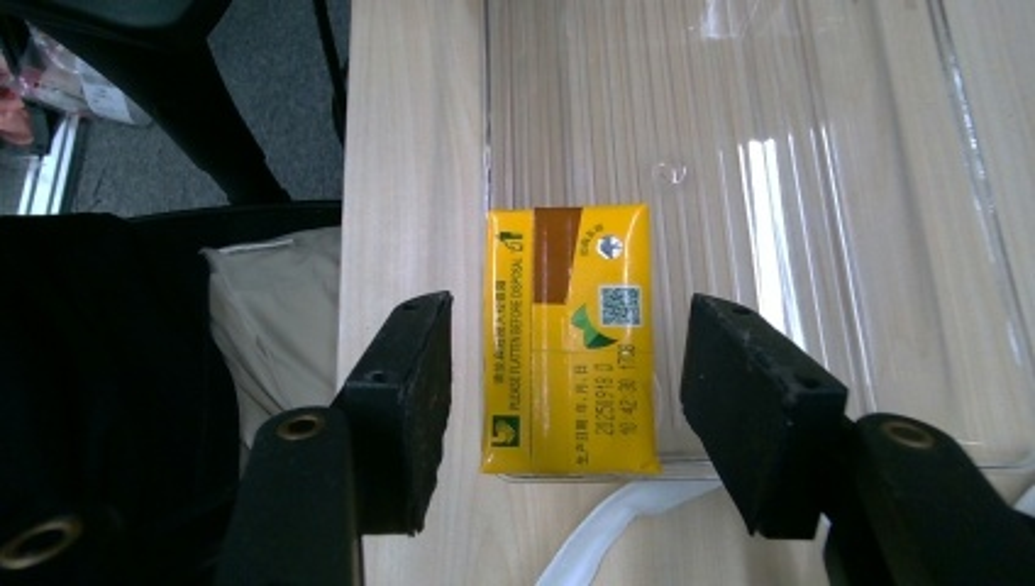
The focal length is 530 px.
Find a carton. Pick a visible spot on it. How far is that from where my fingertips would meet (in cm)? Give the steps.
Where the fingertips would meet: pixel (559, 323), depth ≈ 11.2 cm
Carton: pixel (567, 335), depth ≈ 12.2 cm
Ahead = object depth − fingertip depth = 12.2 − 11.2 = 1.0 cm
Right of the fingertips ≈ 0.3 cm
Down from the fingertips ≈ 0.3 cm
Total distance = √(ahead² + right² + down²) = √(1.0² + 0.3² + 0.3²) = 1.1 cm
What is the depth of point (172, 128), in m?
0.407
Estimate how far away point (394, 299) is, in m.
0.247
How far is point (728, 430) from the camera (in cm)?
8.1
